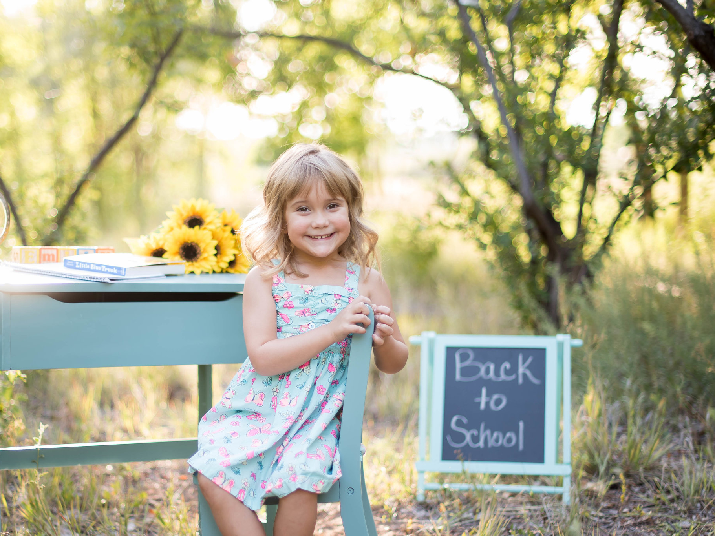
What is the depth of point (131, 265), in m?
2.104
